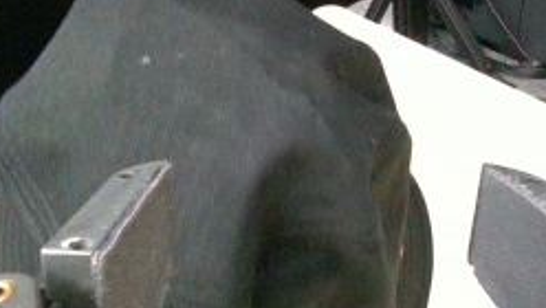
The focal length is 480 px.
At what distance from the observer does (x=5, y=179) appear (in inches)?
6.72

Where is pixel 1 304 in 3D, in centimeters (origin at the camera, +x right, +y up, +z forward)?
(-3.4, -1.9, 6.0)

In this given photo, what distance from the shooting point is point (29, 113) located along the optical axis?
0.166 metres

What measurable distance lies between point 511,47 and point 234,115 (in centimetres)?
146.6

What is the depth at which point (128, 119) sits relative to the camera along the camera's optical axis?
156 mm

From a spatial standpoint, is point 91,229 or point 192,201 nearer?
point 91,229

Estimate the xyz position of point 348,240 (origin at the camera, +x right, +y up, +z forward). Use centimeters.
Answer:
(2.6, -3.0, 16.6)

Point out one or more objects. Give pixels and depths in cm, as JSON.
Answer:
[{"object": "hat", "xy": [227, 179], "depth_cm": 15.0}]

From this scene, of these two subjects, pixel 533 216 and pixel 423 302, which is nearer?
pixel 533 216

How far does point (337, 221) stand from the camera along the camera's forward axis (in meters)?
0.162

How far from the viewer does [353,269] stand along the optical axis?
173 millimetres

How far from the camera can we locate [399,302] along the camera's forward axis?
25.6 centimetres

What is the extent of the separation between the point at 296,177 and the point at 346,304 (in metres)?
0.064

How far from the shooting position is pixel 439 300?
0.333 m

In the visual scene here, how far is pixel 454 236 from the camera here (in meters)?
0.364

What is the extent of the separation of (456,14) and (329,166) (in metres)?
1.429

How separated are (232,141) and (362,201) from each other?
0.159 ft
